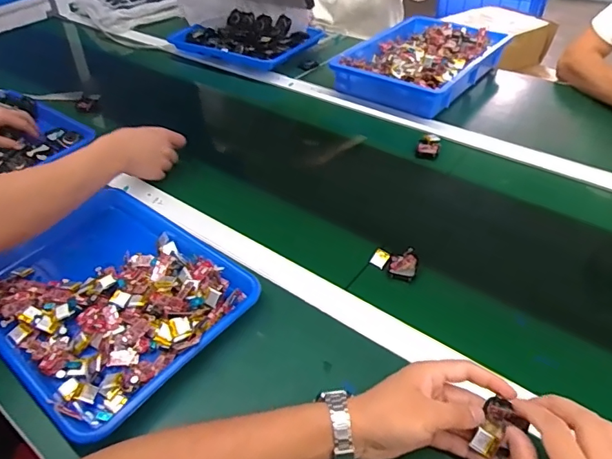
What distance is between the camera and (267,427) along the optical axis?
0.40 metres

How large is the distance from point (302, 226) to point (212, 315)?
0.71 m

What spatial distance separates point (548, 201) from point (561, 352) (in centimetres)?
31.7

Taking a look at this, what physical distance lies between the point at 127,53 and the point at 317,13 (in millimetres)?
535

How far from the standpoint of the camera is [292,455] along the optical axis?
39.3 centimetres

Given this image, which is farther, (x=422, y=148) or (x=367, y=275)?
(x=422, y=148)

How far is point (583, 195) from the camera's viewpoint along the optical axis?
2.587 feet

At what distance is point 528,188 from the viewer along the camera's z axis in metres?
0.78

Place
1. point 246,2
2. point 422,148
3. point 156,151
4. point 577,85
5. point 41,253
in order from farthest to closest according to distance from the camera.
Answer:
point 246,2 → point 577,85 → point 422,148 → point 156,151 → point 41,253

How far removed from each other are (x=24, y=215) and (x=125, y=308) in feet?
0.53

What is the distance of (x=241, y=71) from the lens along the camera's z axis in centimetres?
102.0

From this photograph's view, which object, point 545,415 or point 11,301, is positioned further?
point 11,301

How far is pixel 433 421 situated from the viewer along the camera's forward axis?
39.2 centimetres

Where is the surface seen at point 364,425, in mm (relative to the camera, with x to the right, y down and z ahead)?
(48, 161, 398)

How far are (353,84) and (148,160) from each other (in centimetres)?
43.7

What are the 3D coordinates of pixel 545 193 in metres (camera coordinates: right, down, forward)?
(0.388, -0.058, 0.787)

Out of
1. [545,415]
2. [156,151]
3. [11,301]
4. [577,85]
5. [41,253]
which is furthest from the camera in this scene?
[577,85]

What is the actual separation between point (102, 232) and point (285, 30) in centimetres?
66.3

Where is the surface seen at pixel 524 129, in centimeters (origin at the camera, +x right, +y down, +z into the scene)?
(40.3, -18.5, 88.9)

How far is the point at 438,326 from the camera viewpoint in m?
0.60

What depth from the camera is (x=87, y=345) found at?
20.45 inches

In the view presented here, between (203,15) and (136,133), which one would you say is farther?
(203,15)

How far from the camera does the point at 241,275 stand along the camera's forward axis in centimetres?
56.2
